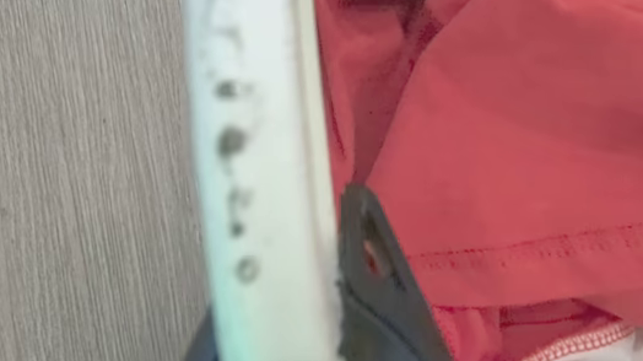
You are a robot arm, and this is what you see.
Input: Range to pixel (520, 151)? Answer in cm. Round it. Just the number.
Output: 15
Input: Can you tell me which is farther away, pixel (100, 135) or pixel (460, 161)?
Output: pixel (100, 135)
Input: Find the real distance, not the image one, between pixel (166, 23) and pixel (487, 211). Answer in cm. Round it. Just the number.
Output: 27
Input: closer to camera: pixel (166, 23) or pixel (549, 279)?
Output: pixel (549, 279)
